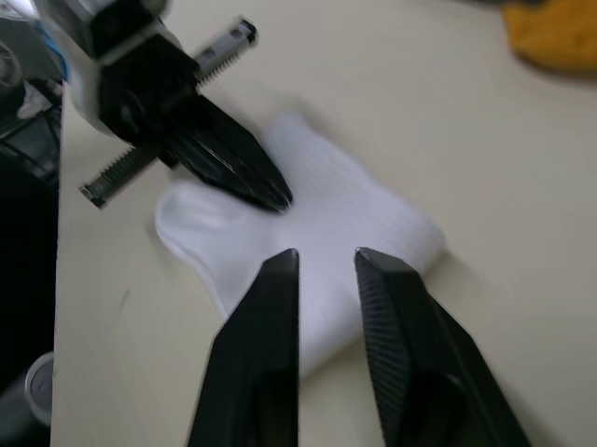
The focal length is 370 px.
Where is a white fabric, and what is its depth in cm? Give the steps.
Position in the image: (342, 211)
Opposite edges: (219, 308), (361, 166)
Size in the image = sqrt((361 - 219)^2 + (308 - 166)^2) = 201 px
Real size: about 9.0 cm
Depth = focal length * real size / size in the image = 370 * 9.0 / 201 = 16.6 cm
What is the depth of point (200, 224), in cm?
17.5
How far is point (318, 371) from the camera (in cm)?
12.5
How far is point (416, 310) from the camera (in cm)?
6.8
